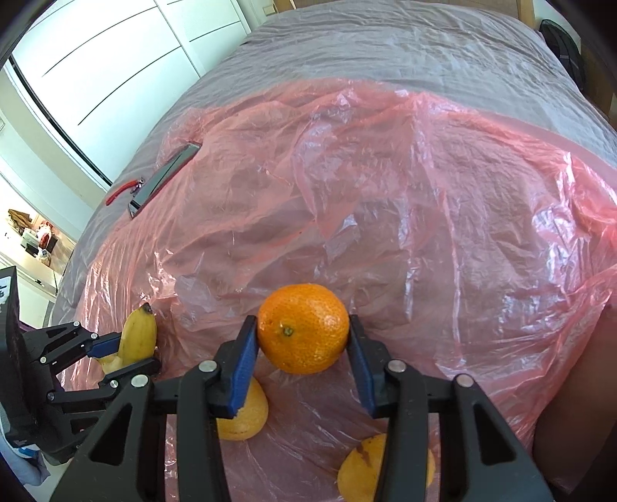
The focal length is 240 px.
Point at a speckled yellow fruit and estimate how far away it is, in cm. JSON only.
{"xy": [251, 417], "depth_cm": 10.8}
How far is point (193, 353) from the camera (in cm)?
15.1
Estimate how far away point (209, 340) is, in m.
0.150
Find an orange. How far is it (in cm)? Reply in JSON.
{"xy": [303, 321], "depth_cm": 9.1}
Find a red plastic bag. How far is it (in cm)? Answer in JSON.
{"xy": [467, 239], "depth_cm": 11.8}
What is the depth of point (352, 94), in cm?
19.4
